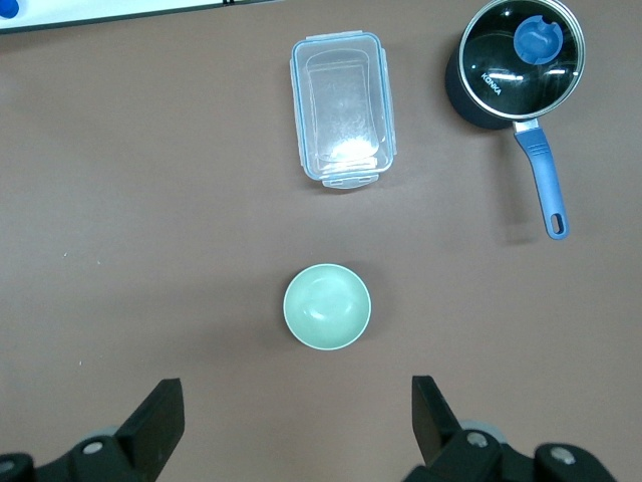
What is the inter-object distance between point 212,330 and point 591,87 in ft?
2.374

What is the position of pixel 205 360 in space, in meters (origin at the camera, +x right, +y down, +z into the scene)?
(-0.199, 0.199, 0.650)

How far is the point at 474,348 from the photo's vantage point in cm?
63.4

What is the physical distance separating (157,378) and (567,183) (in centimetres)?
74.5

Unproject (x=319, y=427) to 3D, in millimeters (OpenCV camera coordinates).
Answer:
(-7, 310, 649)

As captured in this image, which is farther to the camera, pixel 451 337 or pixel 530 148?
pixel 451 337

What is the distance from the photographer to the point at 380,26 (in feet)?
2.006

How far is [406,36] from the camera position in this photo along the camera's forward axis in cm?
61.1

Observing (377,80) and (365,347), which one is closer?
(377,80)

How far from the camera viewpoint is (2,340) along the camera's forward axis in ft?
2.159

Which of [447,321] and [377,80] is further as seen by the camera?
[447,321]

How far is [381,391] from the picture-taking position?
2.110 ft

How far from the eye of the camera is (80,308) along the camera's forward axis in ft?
2.136

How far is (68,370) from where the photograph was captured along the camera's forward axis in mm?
657

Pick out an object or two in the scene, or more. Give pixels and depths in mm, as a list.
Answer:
- container [341, 111]: 581 mm
- saucepan [519, 60]: 546 mm

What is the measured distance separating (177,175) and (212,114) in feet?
0.372

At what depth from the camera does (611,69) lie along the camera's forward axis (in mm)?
602

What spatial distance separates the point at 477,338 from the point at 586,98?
0.418m
